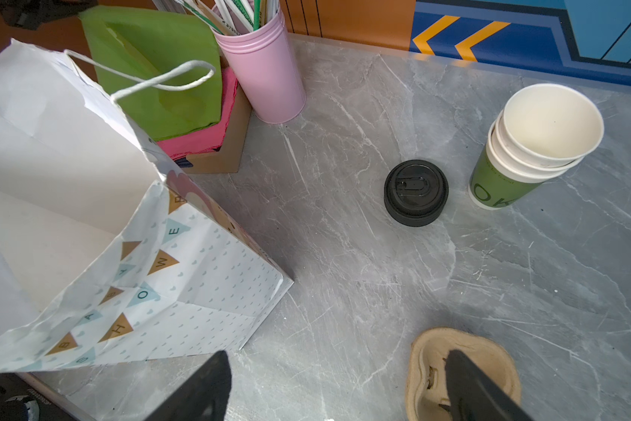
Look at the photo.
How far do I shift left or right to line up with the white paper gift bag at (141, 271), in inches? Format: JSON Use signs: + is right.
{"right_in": -4.4}

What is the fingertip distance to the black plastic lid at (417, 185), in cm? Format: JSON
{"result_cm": 29.8}

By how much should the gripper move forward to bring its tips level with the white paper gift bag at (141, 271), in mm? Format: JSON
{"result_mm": 59}

